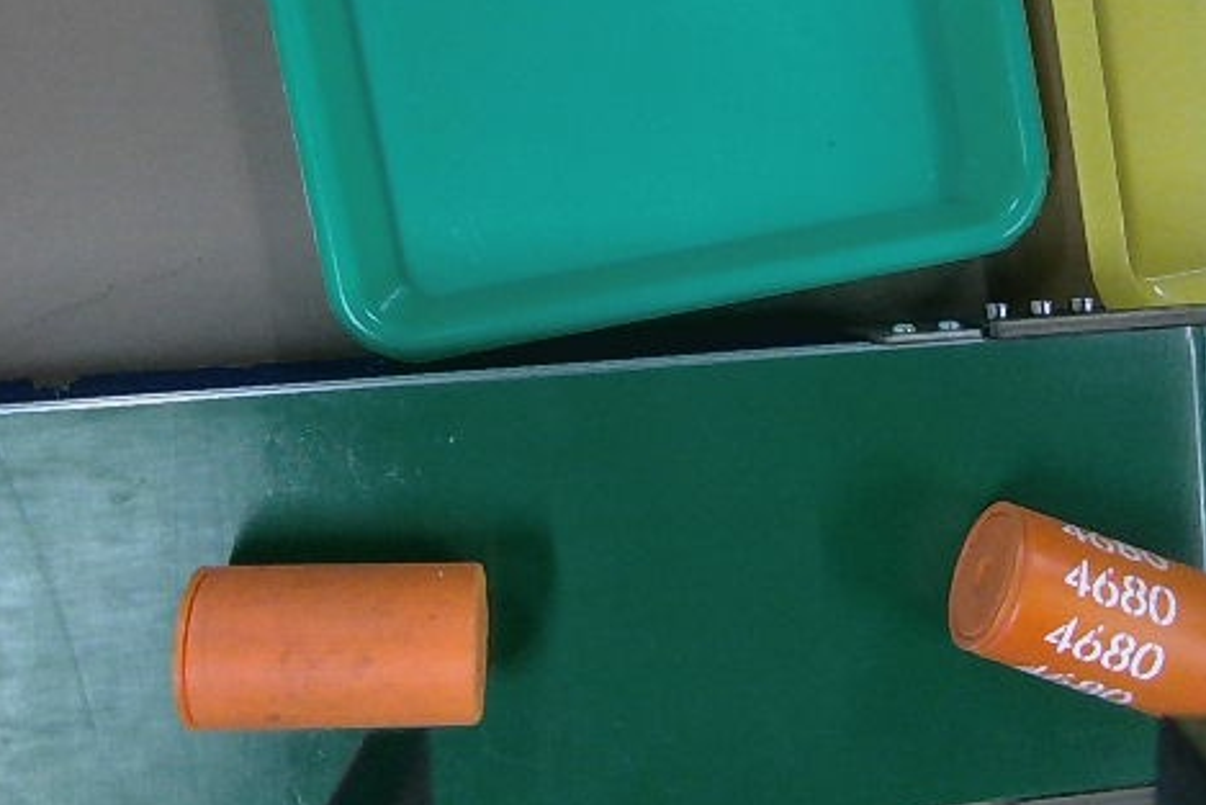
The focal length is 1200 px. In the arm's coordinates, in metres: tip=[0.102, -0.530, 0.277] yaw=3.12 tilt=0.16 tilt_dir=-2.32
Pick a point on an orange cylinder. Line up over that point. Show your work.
Orange cylinder: at (1122, 626)
Spot straight below the gripper: (666, 512)
Offset right in the picture ≈ 0.127 m
Offset up in the picture ≈ -0.030 m
Picture right, in the arm's axes = (cos(yaw), sin(yaw)) = (cos(3.12), sin(3.12)) = (-1.000, 0.022)
Picture up, in the arm's axes = (-sin(yaw), cos(yaw)) = (-0.022, -1.000)
Move = offset right × picture right + offset up × picture up = 0.127 × (-1.000, 0.022) + (-0.030) × (-0.022, -1.000) = (-0.126, 0.033) m
Goal = tip + move = (0.102, -0.530) + (-0.126, 0.033) = (-0.024, -0.497) m
Distance to move = √((-0.126)² + 0.033²) = 0.130 m
Lined up to begin with (within 0.02 m)? 0.130 ≥ 0.02, so no
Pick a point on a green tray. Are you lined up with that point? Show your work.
Green tray: at (649, 3)
Spot straight below the gripper: (666, 512)
Offset right in the picture ≈ 0.002 m
Offset up in the picture ≈ 0.173 m
Picture right, in the arm's axes = (cos(yaw), sin(yaw)) = (cos(3.12), sin(3.12)) = (-1.000, 0.022)
Picture up, in the arm's axes = (-sin(yaw), cos(yaw)) = (-0.022, -1.000)
Move = offset right × picture right + offset up × picture up = 0.002 × (-1.000, 0.022) + 0.173 × (-0.022, -1.000) = (-0.006, -0.173) m
Goal = tip + move = (0.102, -0.530) + (-0.006, -0.173) = (0.096, -0.703) m
Distance to move = √((-0.006)² + (-0.173)²) = 0.173 m
Lined up (within 0.02 m)? 0.173 ≥ 0.02, so no
